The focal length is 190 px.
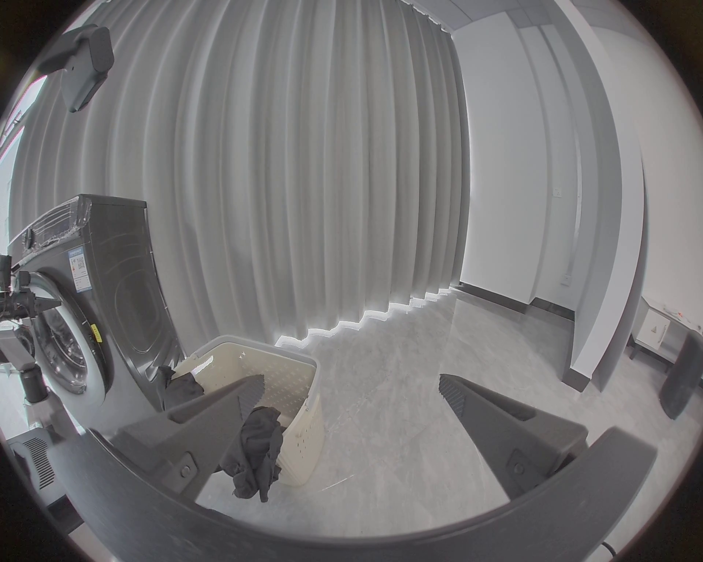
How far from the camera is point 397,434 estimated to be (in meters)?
0.540

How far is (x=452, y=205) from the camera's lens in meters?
1.485

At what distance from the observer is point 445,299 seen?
162.3 cm

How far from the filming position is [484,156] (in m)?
1.309

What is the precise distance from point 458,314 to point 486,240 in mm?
763

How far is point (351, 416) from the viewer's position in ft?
2.049

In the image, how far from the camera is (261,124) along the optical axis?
2.153 ft

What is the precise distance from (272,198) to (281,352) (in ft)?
2.294

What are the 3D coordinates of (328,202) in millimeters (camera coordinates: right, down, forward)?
(-120, -400, 920)

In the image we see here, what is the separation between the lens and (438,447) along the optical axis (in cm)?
47.5

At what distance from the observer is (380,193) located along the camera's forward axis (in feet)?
3.580

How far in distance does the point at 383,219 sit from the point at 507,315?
1272mm

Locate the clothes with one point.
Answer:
[256,447]

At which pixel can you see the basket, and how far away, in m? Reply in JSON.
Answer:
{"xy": [286, 381], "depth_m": 0.520}

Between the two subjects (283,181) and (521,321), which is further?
(521,321)

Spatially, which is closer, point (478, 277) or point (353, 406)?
point (353, 406)

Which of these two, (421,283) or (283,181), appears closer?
(283,181)

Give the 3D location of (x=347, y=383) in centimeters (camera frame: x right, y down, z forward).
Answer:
(-1.9, 45.6, 78.2)

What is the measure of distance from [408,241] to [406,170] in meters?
0.480
